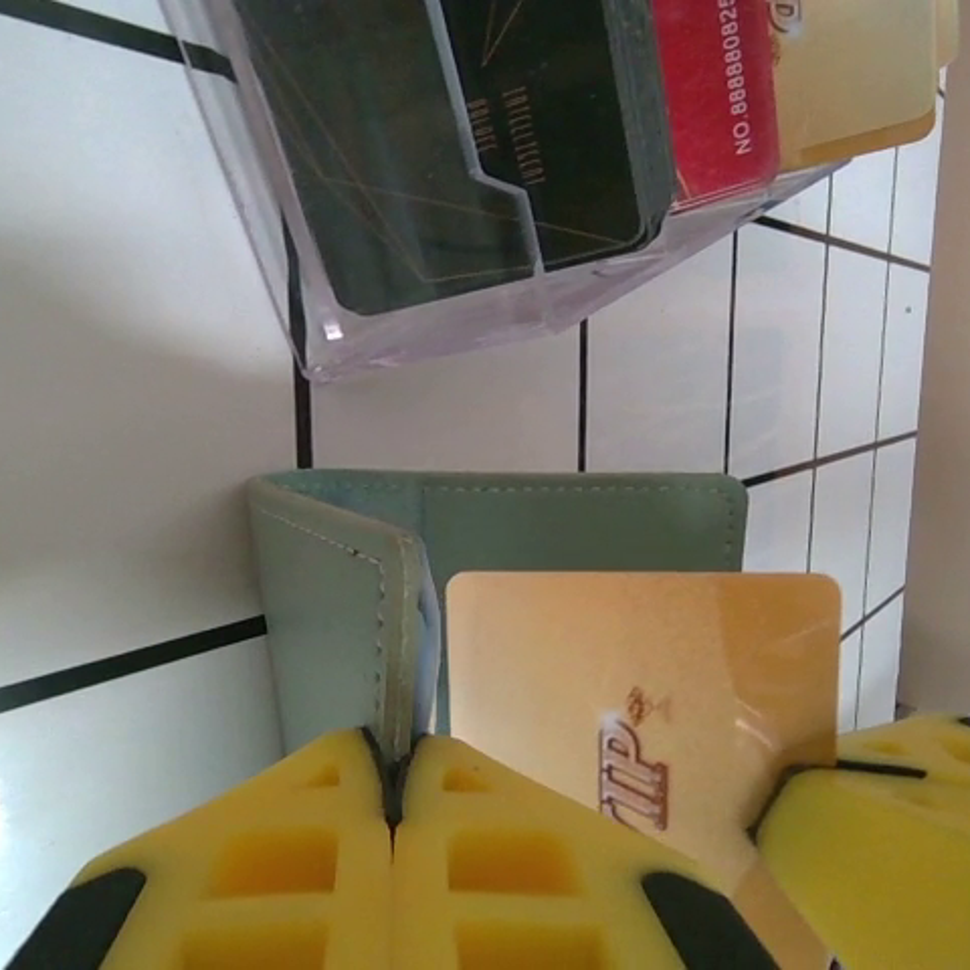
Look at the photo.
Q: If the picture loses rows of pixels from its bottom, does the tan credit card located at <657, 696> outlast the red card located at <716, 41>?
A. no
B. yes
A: A. no
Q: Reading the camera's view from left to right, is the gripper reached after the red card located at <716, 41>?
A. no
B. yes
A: A. no
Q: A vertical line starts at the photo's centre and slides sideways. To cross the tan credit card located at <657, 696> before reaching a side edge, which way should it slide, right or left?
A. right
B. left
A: A. right
